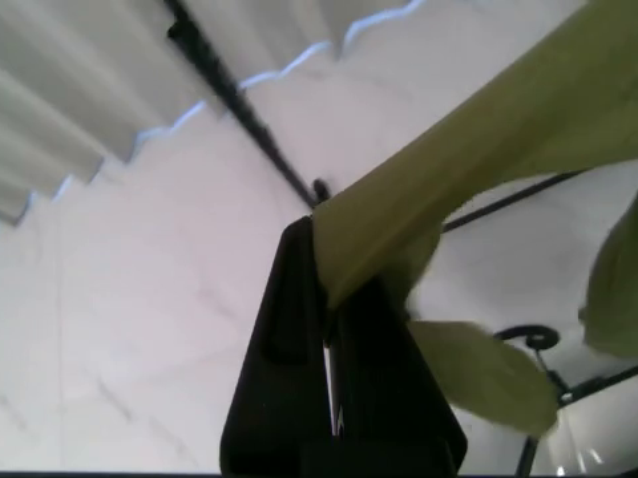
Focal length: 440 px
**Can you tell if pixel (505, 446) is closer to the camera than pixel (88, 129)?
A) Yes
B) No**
A

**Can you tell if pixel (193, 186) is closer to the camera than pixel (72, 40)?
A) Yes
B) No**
B

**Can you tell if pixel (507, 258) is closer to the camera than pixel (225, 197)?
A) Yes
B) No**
A

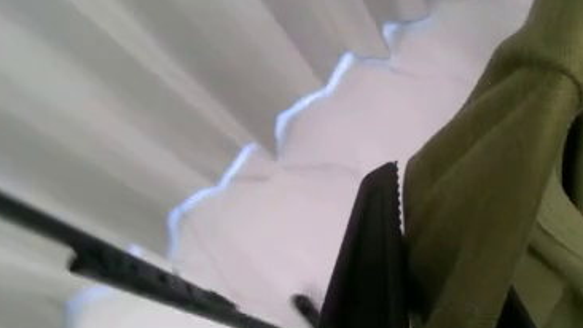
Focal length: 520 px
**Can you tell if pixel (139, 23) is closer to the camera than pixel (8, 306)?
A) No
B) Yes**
B

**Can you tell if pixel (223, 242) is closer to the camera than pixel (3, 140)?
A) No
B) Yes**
A

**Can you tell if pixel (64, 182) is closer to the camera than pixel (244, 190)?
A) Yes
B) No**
A

